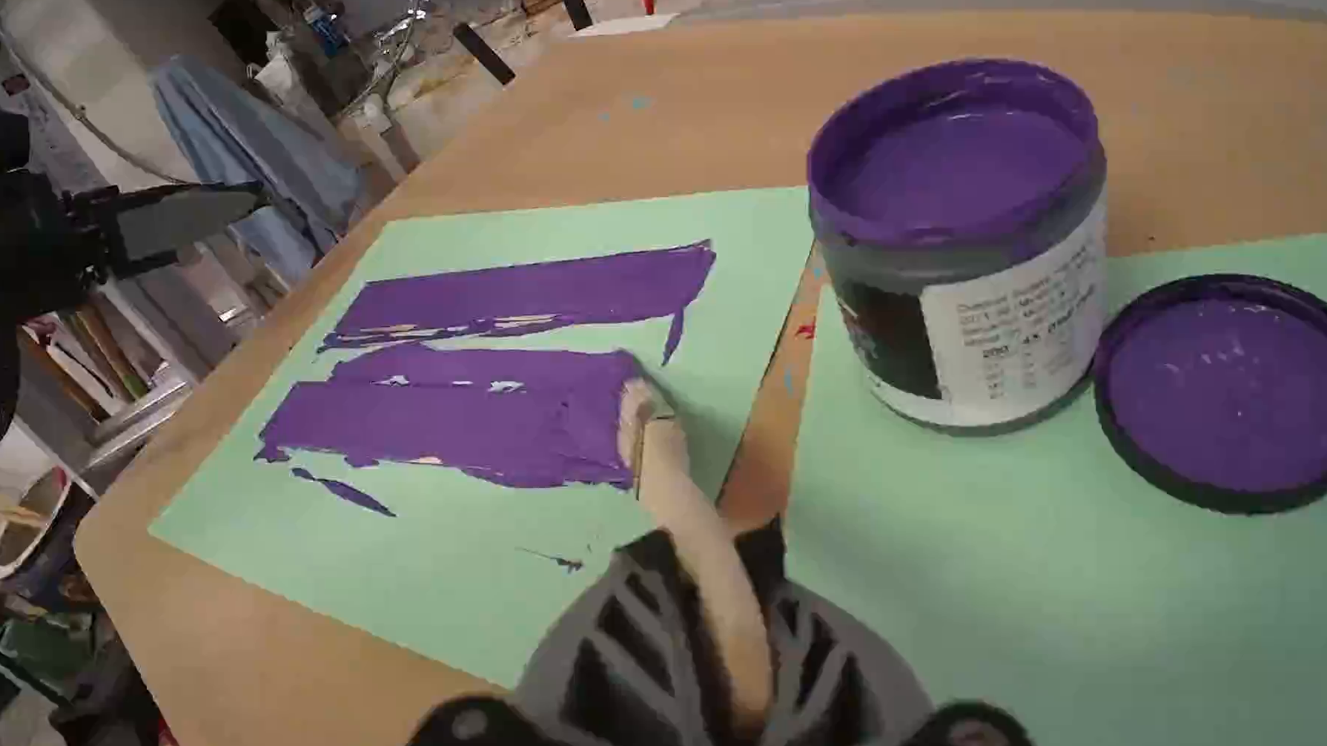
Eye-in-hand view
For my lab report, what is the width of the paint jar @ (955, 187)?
About 6.6 centimeters, judging by the image.
